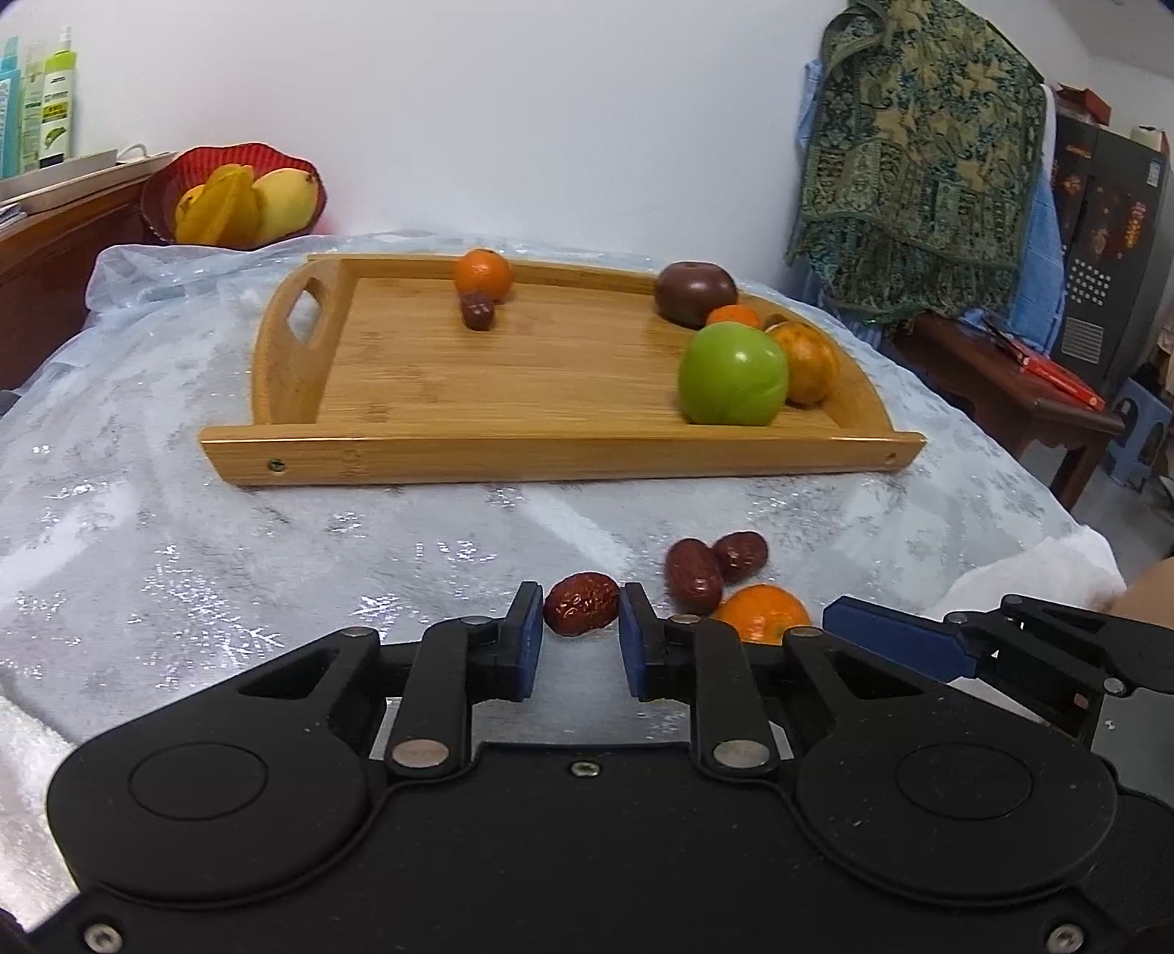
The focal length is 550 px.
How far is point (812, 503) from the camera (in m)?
0.266
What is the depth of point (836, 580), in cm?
22.8
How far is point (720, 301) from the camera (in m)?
0.396
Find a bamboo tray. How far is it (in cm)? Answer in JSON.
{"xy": [393, 392], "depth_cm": 25.9}
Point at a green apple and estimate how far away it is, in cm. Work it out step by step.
Location: (731, 376)
Endpoints: (678, 371), (788, 375)
Apparent size = sqrt((788 - 678)^2 + (375 - 371)^2) = 110 px
Actual size: about 5.6 cm
Depth = focal length * actual size / apparent size = 550 * 5.6 / 110 = 28.0 cm
